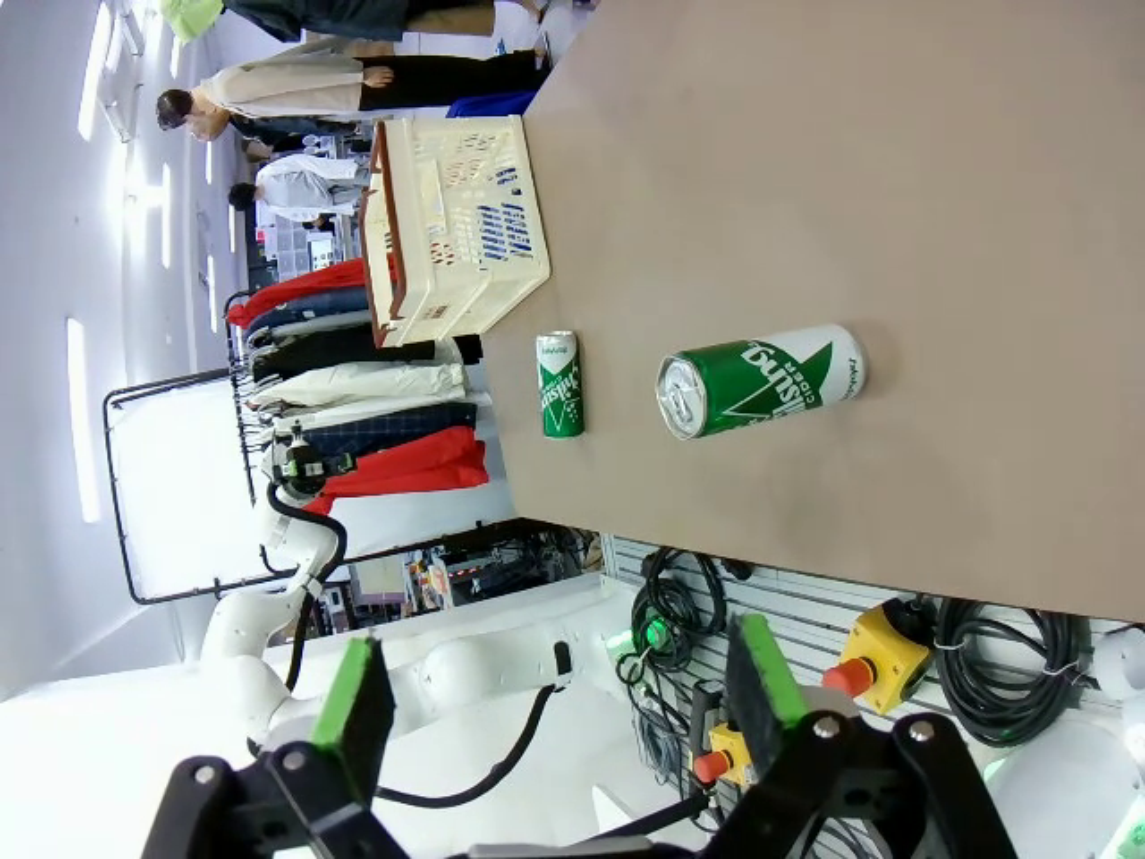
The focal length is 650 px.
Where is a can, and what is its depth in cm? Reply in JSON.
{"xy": [729, 385], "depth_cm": 34.9}
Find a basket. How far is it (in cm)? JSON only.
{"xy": [451, 215], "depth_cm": 80.0}
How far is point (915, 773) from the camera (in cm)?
8.5
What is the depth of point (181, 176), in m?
5.15
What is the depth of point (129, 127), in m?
3.72
